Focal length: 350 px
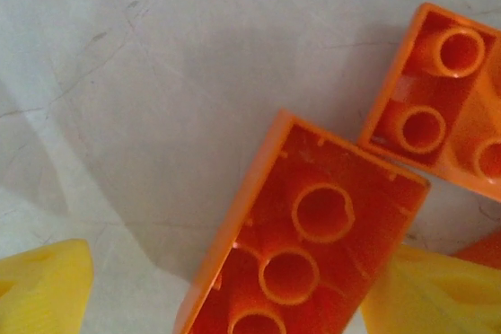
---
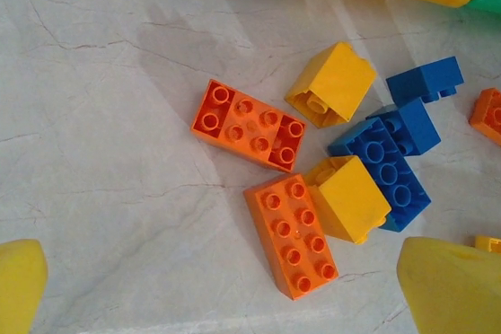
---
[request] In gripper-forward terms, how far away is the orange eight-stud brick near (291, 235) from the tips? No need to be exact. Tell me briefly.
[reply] About 8 cm.
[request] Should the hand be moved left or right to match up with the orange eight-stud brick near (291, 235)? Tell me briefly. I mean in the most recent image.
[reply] The answer is right.
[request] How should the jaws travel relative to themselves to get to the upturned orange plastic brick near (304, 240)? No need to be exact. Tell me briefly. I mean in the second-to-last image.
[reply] Looks like 2 cm right, 2 cm up and 1 cm back.
